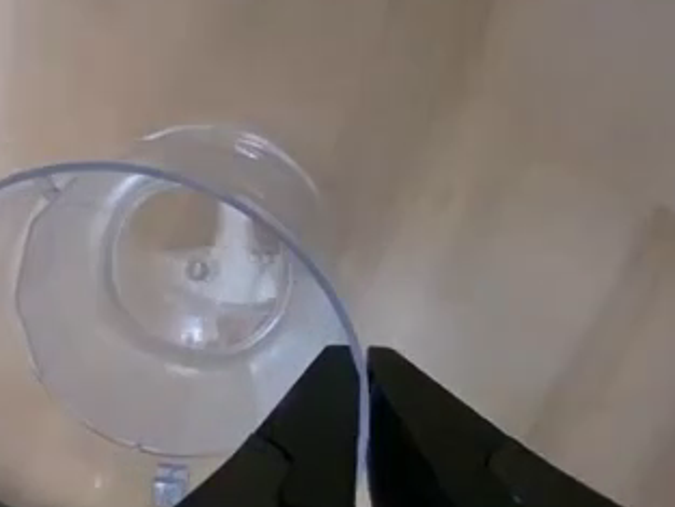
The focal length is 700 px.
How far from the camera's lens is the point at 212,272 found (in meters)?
0.178

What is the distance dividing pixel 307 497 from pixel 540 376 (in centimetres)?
14.0

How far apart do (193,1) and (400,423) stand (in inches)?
5.20

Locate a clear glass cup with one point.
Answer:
(119,333)

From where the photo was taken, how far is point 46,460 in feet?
0.722

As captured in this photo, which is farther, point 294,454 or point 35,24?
point 35,24

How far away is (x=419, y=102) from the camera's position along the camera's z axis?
0.172 m

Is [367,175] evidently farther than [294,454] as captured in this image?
Yes

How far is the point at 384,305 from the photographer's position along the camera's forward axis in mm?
189

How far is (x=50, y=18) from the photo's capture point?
0.592 feet

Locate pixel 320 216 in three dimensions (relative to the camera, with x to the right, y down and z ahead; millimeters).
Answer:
(-5, -10, 184)

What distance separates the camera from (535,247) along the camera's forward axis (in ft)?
0.584

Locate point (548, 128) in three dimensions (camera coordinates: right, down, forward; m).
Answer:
(0.050, -0.030, 0.169)

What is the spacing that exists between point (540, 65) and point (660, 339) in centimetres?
7.6

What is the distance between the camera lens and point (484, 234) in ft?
0.588

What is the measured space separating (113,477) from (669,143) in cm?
18.3

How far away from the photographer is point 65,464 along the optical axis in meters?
0.218

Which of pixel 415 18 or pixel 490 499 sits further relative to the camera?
pixel 415 18
